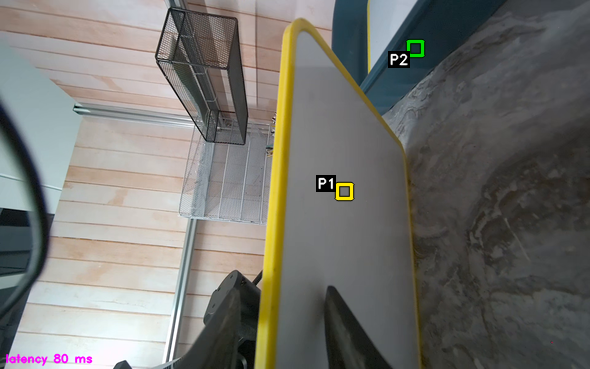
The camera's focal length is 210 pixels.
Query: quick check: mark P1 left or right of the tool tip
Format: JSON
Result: {"value": "right"}
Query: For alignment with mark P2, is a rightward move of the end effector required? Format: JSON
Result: {"value": true}
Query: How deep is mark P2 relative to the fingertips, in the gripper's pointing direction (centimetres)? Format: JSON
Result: {"value_cm": 15.0}
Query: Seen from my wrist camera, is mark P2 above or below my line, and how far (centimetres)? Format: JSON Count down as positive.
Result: {"down_cm": -10.5}
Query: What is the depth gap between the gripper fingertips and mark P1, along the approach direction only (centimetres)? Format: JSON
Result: {"value_cm": 4.7}
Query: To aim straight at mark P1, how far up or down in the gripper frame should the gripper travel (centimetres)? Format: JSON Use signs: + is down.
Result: {"down_cm": -2.8}
